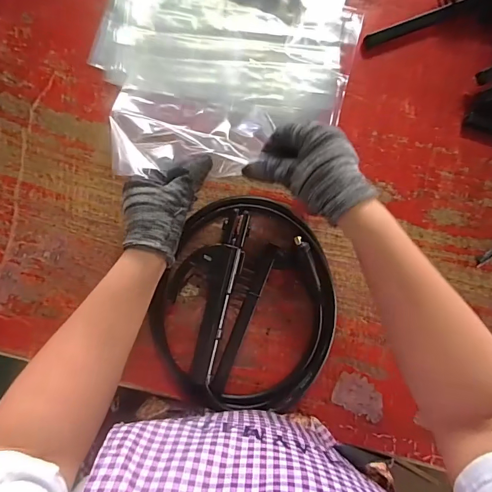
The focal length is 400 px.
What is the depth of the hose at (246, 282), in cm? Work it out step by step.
Edges: (241, 197), (241, 408)
True size ≈ 24.5 cm
Size in pixels = 408 − 197 = 211 px
Depth = focal length × true size / size in pixels = 400 × 24.5 / 211 = 46.4 cm
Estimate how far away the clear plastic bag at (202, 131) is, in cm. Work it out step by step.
Edges: (109, 124), (275, 127)
True size ≈ 17.5 cm
Size in pixels = √((275 − 109)² + (127 − 124)²) = 166 px
Depth = focal length × true size / size in pixels = 400 × 17.5 / 166 = 42.2 cm
